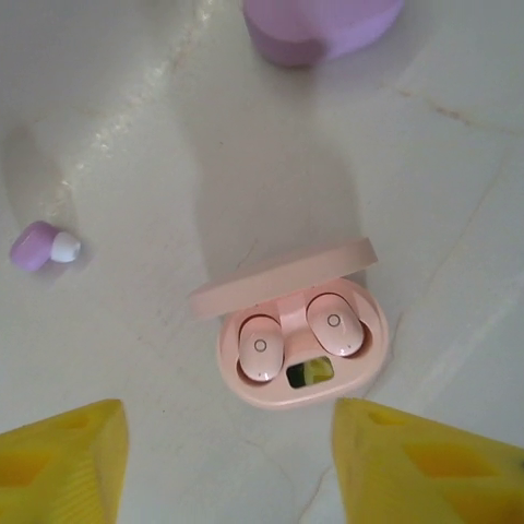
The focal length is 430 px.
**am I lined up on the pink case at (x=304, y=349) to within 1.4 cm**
nope

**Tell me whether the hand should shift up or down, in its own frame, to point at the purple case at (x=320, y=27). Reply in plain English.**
Shift up.

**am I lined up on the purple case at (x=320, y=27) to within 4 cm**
nope

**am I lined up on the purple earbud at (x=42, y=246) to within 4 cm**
nope

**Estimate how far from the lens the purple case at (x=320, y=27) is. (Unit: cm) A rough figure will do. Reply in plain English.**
About 14 cm.

